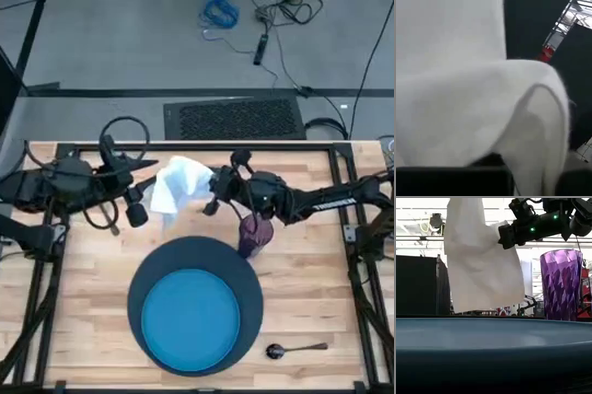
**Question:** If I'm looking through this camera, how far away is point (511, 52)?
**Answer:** 145 cm, roughly.

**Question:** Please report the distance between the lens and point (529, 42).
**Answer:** Maybe 145 cm.

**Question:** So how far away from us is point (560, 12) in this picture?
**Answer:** Roughly 140 cm from the viewpoint.

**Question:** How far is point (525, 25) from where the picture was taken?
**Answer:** Its depth is about 135 cm.

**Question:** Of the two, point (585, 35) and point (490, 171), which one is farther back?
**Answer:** Point (585, 35) is the more distant one.

